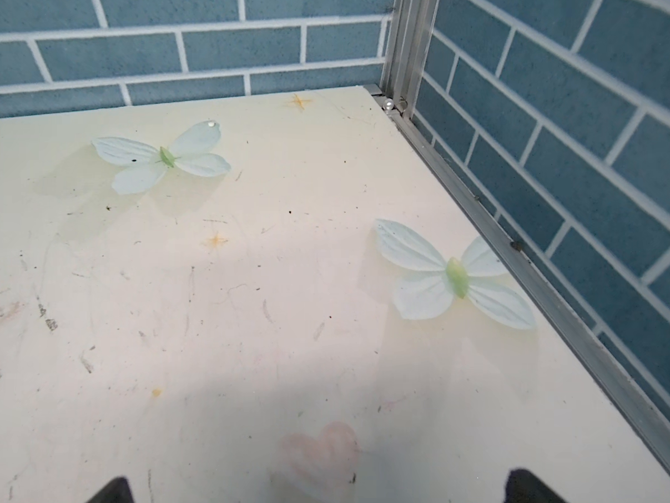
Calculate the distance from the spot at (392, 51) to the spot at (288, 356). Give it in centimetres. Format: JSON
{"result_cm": 36.7}

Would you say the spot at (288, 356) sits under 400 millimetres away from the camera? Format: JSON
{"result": true}

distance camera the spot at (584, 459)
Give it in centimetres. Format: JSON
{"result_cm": 17.8}

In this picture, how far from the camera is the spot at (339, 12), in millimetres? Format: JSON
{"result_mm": 405}

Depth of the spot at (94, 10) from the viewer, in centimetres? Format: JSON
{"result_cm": 33.1}

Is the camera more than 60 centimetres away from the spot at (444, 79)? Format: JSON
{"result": false}

